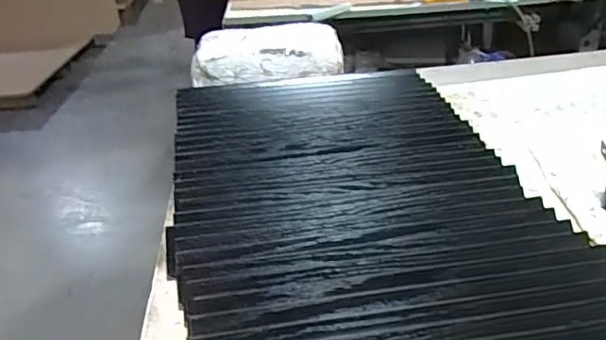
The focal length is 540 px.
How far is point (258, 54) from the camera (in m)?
0.896
